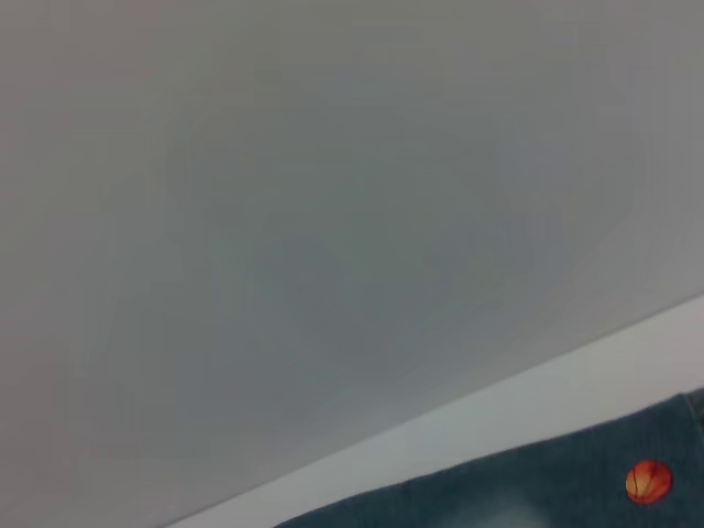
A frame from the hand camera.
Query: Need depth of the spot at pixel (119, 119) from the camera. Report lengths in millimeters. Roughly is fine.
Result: 443 millimeters.
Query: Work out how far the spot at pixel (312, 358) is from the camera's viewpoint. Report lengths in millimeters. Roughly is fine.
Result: 570 millimeters.
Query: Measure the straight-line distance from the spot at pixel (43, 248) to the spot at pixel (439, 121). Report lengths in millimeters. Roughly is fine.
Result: 323 millimeters.
